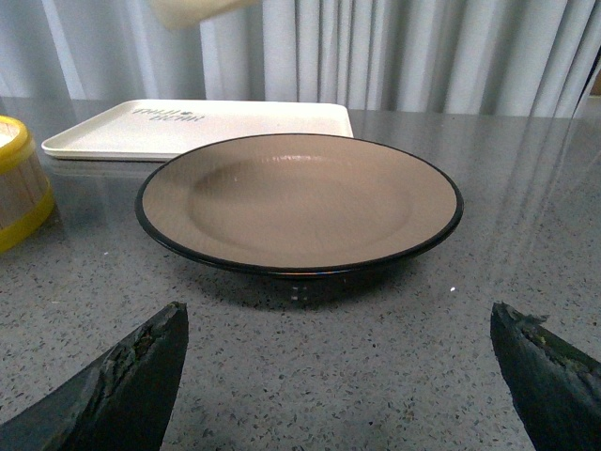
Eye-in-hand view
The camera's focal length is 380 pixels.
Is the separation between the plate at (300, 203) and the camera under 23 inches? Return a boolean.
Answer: true
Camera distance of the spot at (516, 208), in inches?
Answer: around 13.8 inches
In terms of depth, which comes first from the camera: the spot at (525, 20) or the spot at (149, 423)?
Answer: the spot at (149, 423)
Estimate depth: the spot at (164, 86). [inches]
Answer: around 27.6 inches
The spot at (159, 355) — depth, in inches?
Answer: around 3.3 inches
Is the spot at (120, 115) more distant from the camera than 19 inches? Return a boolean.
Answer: true
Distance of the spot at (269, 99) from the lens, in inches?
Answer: around 27.6 inches
